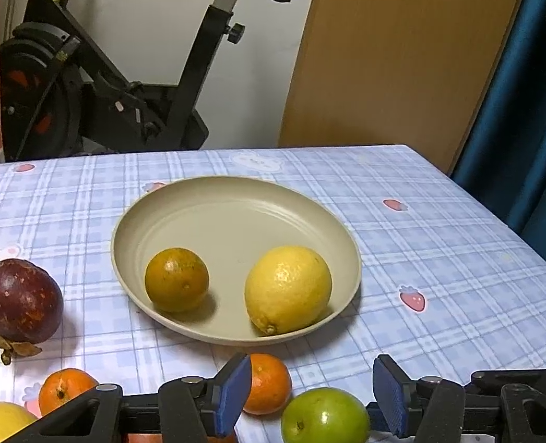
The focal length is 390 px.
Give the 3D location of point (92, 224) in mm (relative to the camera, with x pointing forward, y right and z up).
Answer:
(329, -165, 1)

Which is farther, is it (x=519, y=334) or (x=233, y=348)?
(x=519, y=334)

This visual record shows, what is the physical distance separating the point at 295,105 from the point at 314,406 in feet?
1.781

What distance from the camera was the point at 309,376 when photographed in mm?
240

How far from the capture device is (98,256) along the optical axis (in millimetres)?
298

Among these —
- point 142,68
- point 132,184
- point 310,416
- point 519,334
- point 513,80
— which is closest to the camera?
point 310,416

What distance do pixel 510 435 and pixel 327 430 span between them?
0.417ft

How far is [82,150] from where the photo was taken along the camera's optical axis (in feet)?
3.954

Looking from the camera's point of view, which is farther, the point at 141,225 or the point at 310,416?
the point at 141,225

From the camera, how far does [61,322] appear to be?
0.784ft

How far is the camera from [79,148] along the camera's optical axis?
1.156m

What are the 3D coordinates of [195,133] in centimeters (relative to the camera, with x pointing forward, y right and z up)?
(107.6, -22.1, 25.3)

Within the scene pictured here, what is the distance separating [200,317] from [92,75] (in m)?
0.965

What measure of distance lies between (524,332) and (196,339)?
29.4 cm

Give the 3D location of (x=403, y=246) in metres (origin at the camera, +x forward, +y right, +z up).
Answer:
(0.379, 0.132, -0.024)

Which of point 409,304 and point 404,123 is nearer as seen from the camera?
point 409,304

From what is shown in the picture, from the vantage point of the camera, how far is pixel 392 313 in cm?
29.8

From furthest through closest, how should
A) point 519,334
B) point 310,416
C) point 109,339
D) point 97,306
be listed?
1. point 519,334
2. point 97,306
3. point 109,339
4. point 310,416

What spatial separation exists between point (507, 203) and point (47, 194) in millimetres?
674

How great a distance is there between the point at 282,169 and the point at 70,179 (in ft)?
0.810

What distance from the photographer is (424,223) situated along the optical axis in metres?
0.425

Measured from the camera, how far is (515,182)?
1.857ft

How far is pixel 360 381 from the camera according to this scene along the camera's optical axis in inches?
9.43
